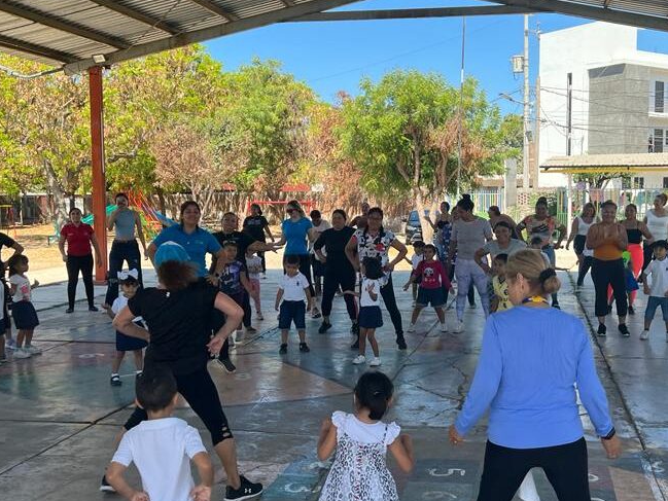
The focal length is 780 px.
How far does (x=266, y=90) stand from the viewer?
132ft

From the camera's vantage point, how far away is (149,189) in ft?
119

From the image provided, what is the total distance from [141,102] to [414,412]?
24.1m

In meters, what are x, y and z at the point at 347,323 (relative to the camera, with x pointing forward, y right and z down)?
(10.81, 0.19, 1.01)

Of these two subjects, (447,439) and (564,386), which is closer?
(564,386)

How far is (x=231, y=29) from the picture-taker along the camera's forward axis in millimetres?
13287

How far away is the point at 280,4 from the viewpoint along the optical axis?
13.0m

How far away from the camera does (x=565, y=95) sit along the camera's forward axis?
5050 cm

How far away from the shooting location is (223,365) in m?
8.19

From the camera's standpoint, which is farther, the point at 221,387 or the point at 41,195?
the point at 41,195

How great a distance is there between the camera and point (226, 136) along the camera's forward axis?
3515 centimetres

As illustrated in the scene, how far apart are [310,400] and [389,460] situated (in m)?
1.69

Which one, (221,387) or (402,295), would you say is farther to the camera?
(402,295)

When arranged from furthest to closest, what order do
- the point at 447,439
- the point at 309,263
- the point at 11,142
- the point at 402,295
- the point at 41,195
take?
the point at 41,195, the point at 11,142, the point at 402,295, the point at 309,263, the point at 447,439

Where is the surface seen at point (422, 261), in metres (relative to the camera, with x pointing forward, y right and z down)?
(9.67, 1.11, 0.14)

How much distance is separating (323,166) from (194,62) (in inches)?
279

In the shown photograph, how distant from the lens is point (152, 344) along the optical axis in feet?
14.2

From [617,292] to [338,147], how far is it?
81.6ft

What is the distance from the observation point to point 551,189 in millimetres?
41147

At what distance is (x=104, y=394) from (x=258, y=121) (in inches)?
1229

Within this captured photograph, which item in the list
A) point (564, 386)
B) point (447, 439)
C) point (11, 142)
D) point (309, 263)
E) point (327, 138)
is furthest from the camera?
point (327, 138)

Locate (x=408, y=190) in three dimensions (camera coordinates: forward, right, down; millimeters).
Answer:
(29682, 2841, -2284)

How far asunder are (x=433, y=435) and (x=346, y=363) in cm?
261
